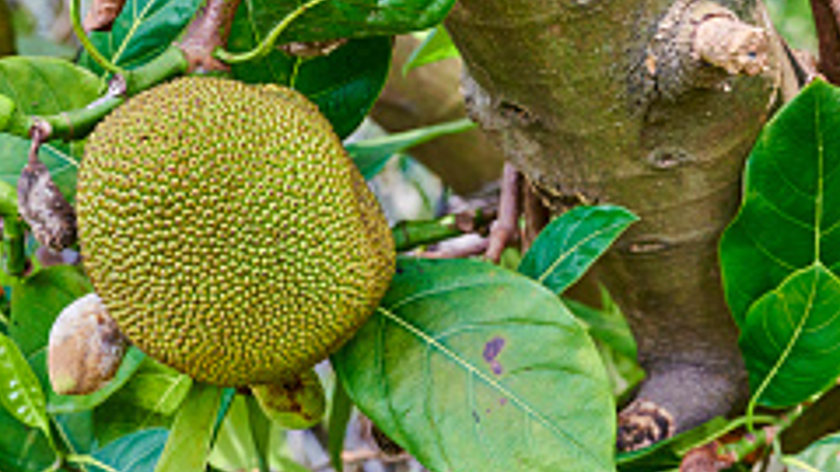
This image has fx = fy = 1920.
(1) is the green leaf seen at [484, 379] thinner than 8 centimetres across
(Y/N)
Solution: N
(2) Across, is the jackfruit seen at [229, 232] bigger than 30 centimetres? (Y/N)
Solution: N
